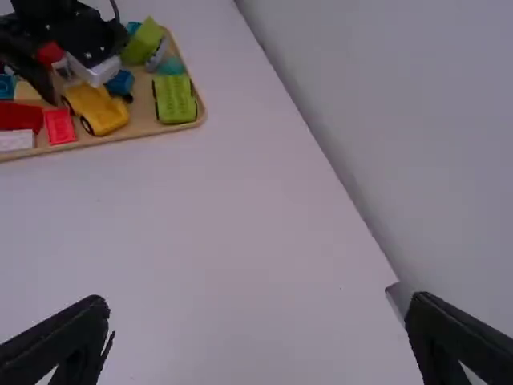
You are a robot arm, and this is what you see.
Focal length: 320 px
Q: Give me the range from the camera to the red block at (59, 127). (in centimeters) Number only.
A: 43.1
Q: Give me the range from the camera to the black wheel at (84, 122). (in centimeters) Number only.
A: 43.6
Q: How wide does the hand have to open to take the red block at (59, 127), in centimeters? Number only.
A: 3.4
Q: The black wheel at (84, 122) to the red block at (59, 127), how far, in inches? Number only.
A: 1.3
